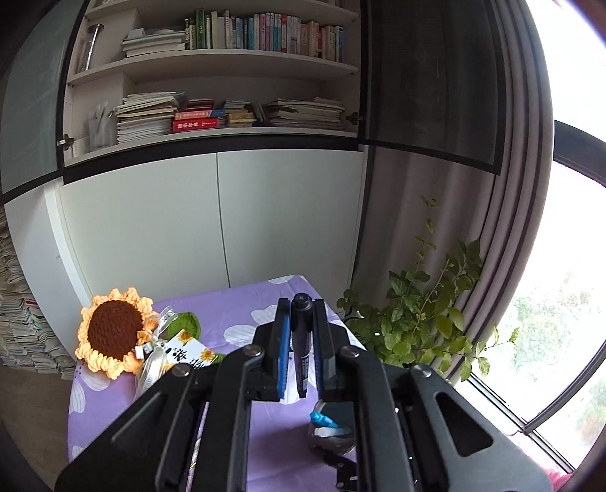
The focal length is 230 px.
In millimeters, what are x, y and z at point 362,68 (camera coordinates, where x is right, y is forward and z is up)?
(210, 641, 649)

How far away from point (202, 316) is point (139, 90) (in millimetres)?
877

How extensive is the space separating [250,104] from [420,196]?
27.19 inches

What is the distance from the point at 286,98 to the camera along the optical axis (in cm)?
86.9

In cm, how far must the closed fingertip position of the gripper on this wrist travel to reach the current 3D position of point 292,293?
42.1

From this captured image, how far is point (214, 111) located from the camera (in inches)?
20.79

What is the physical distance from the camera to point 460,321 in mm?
532

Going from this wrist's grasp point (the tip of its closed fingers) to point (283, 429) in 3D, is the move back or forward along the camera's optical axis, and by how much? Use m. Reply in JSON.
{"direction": "forward", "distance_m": 0.122}

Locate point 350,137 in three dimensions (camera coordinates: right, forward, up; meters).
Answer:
(0.170, 0.772, 0.400)

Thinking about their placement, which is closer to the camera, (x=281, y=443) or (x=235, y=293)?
(x=281, y=443)

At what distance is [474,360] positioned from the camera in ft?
1.634

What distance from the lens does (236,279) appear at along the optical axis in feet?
2.561

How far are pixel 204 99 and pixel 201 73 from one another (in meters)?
0.151

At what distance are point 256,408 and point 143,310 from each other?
28.4 centimetres

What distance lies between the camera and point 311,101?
74.0 cm

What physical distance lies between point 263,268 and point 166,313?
0.465 m

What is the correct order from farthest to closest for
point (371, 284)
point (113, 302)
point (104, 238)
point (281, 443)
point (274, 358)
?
point (371, 284) → point (104, 238) → point (113, 302) → point (281, 443) → point (274, 358)

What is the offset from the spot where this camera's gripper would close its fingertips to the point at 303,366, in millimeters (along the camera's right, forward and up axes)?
(0, 6, -42)

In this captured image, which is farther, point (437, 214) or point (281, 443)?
point (437, 214)

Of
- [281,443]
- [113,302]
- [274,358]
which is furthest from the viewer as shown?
[113,302]

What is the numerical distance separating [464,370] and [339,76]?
1135 millimetres

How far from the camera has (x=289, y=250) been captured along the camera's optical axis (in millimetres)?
834

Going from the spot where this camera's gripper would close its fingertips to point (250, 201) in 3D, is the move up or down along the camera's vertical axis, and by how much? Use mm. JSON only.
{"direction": "up", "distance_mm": 173}

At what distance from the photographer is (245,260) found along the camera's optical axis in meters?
0.766

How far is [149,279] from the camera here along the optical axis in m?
0.622

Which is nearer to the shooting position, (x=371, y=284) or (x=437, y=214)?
(x=437, y=214)

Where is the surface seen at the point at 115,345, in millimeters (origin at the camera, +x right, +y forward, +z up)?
(-325, 273, -169)
